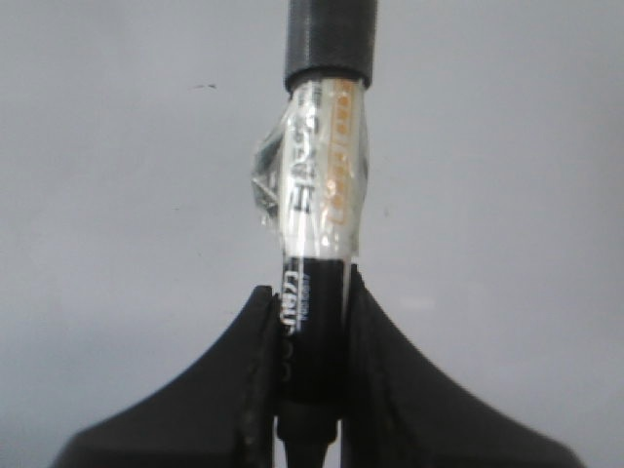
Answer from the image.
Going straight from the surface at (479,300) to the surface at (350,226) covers 18.7 cm.
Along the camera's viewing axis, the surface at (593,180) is 24.1 cm out.
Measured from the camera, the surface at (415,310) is 26.8 cm away.
